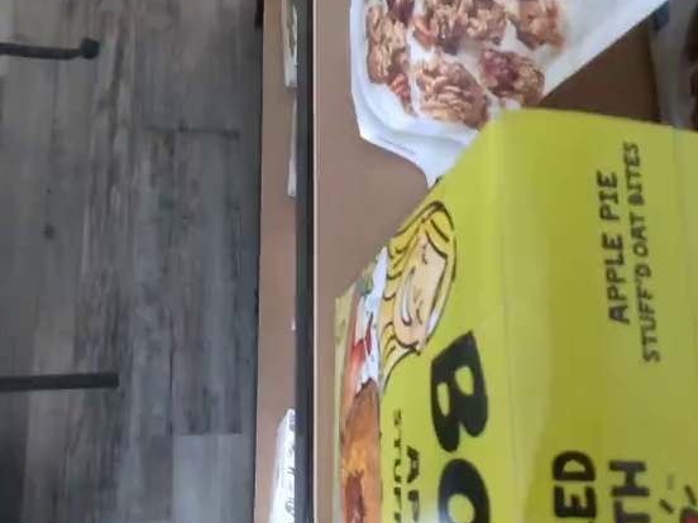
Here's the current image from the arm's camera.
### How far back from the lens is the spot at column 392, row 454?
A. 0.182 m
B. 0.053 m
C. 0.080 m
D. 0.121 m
A

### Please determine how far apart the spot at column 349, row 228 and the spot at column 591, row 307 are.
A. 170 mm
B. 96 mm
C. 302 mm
A

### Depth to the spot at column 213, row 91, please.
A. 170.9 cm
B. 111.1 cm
B

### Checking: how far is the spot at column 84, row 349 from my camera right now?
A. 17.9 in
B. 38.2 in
B

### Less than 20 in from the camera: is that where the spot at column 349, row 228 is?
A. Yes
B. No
A

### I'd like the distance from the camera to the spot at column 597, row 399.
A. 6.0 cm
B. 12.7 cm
B

